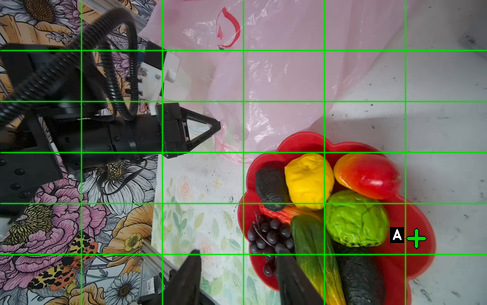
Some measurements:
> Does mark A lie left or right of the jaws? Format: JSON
{"value": "right"}
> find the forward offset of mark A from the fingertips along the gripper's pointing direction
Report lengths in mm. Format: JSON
{"value_mm": 69}
